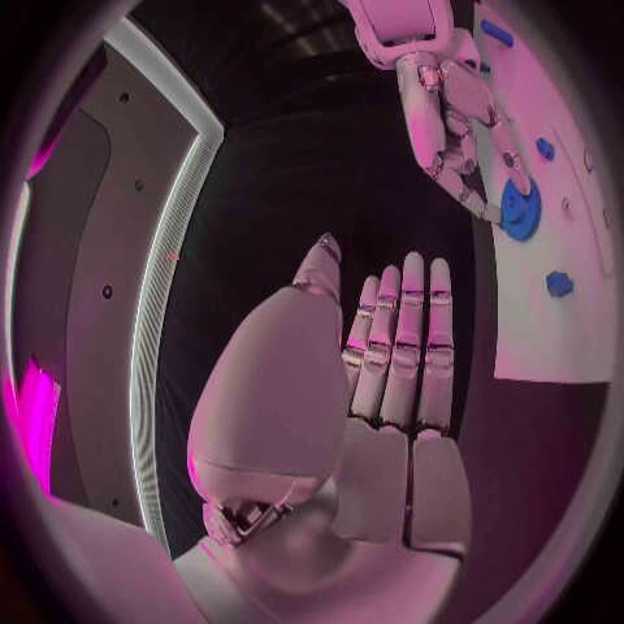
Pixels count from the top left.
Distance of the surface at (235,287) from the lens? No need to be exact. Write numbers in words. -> Eighty-two centimetres
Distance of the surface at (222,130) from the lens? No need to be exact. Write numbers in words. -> One hundred twenty-eight centimetres
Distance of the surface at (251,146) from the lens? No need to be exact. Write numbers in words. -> One hundred thirteen centimetres
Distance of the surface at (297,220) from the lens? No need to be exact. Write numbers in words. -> Eighty-one centimetres
